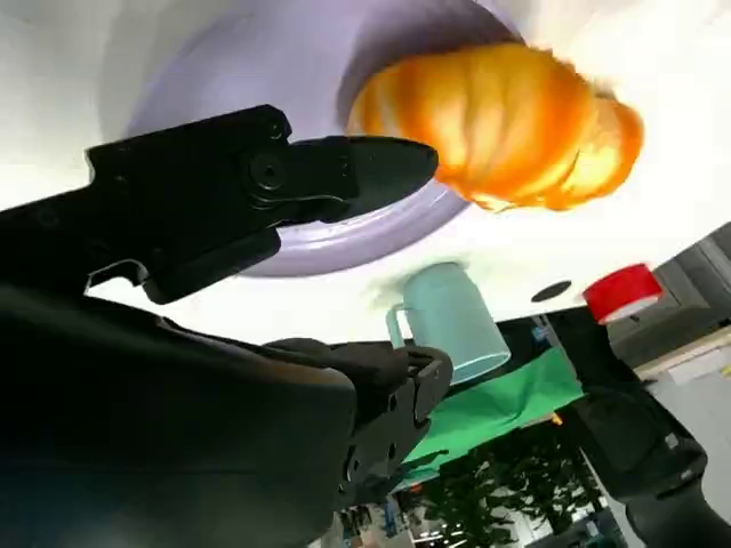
Can you tell how far the spot at pixel x=666, y=311 is from the camera in millimeters? Tell me briefly.
Somewhere near 1796 millimeters.

Can you tell how far the spot at pixel x=98, y=96 is from the camera in millimeters? Tell me briefly.
Somewhere near 178 millimeters.

Can you tell how far the spot at pixel x=523, y=80 is from the camera in millimeters? Tell me briefly.
Somewhere near 186 millimeters.

Can you tell how far the spot at pixel x=48, y=23 is from the camera in millimeters? Tell me briefly.
Somewhere near 151 millimeters.

Can you tell how far the spot at pixel x=385, y=289 is from the camera in millimeters? Tell me briefly.
Somewhere near 430 millimeters.

